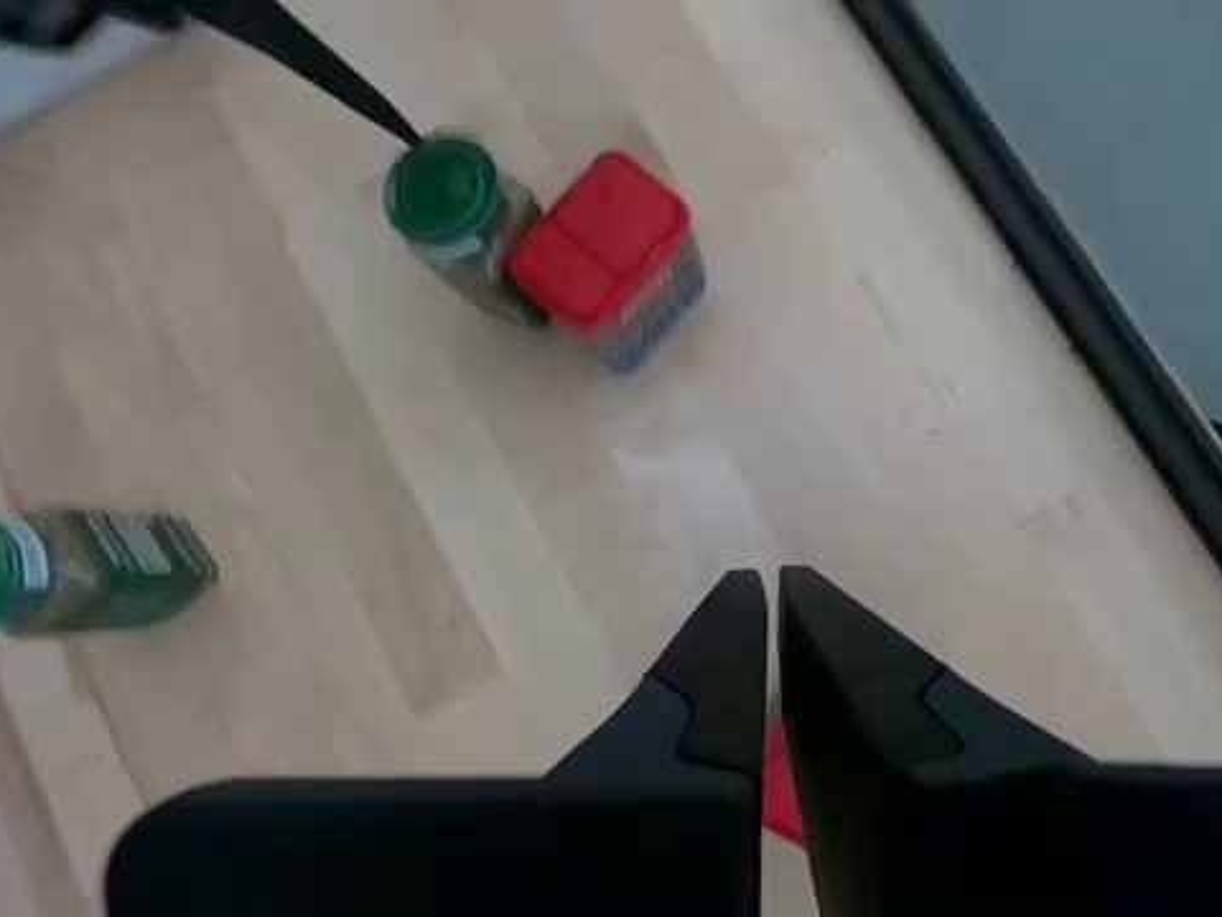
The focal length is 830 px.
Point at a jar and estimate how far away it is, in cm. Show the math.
Location: (64, 571)
Edge pixels: (63, 510), (63, 632)
Apparent span = 632 - 510 = 122 px
Real span ≈ 5.1 cm
Depth = focal length · real span / apparent span = 830 · 5.1 / 122 = 34.7 cm
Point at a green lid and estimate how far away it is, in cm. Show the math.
Location: (444, 174)
Edge pixels: (385, 191), (500, 191)
Apparent span = 500 - 385 = 115 px
Real span ≈ 4.4 cm
Depth = focal length · real span / apparent span = 830 · 4.4 / 115 = 31.8 cm
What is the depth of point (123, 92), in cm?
44.3
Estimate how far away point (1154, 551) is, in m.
0.353
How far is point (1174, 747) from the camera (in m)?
0.343
